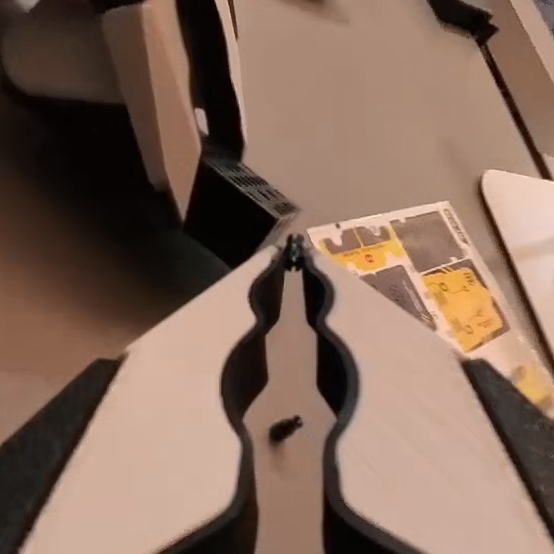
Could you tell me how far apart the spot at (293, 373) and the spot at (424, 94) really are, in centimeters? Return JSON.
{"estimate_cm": 27.2}
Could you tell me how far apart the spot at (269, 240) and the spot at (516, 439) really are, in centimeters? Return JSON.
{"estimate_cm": 13.2}
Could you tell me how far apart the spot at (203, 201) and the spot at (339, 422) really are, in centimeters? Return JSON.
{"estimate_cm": 11.9}
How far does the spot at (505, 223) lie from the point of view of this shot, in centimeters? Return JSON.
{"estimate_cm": 38.9}
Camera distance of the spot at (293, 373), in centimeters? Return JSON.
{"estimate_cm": 24.3}
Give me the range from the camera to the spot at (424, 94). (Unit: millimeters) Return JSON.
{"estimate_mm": 423}
